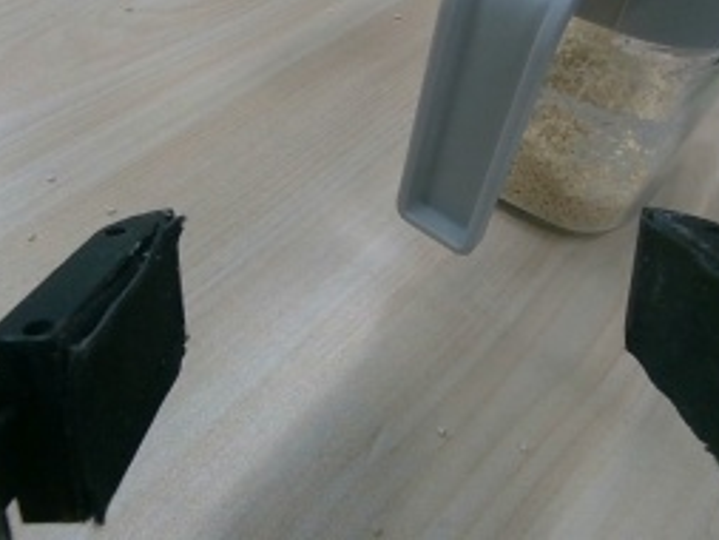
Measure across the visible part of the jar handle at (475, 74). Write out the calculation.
Real size ~ 2.3 cm
Edge pixels: (429, 53), (532, 101)
Size in the image = sqrt((532 - 429)**2 + (101 - 53)**2) = 114 px
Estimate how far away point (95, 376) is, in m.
0.068
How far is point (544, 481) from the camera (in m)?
0.139
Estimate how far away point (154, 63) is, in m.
0.223
